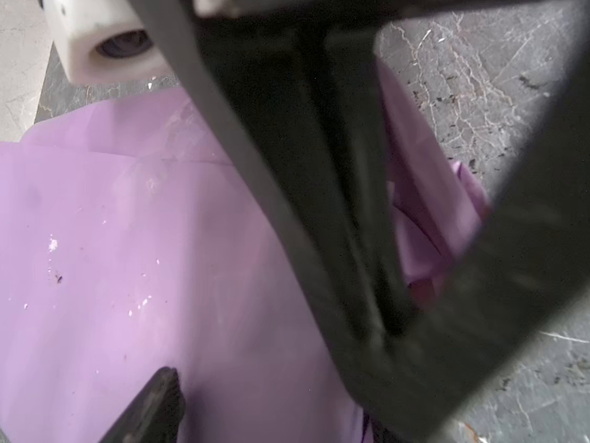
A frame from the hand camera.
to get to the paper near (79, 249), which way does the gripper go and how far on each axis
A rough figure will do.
left by 0.07 meters; up by 0.01 meters; forward by 0.05 meters
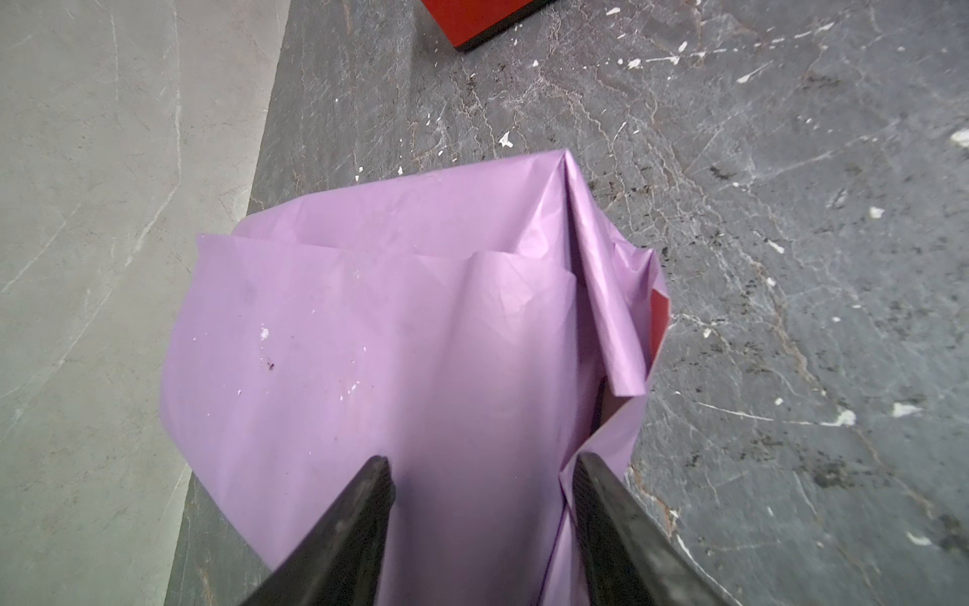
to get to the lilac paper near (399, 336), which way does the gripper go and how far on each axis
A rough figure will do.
left by 0.02 meters; up by 0.03 meters; forward by 0.03 meters
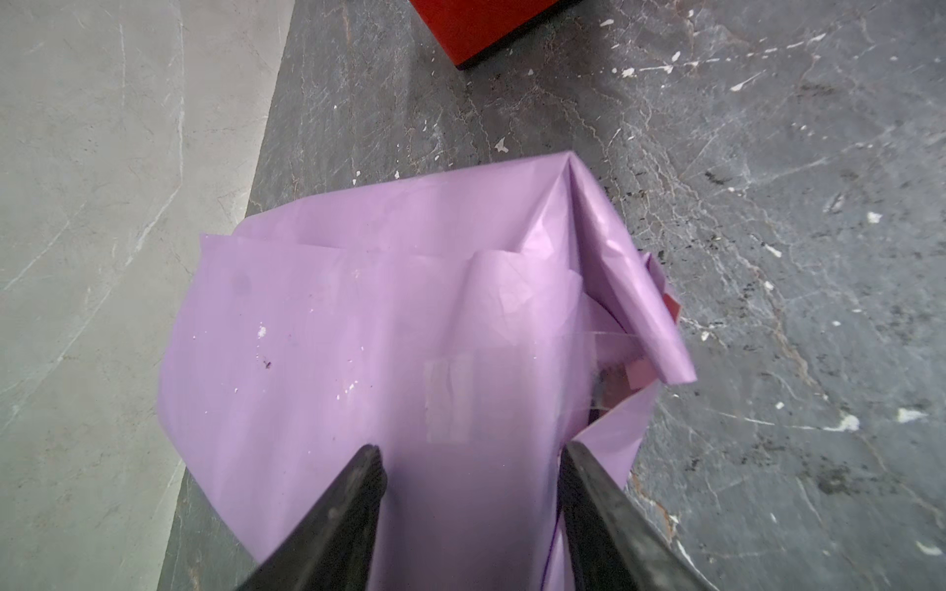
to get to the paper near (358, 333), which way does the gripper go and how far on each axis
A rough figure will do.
left by 0.04 meters; up by 0.02 meters; forward by 0.03 meters
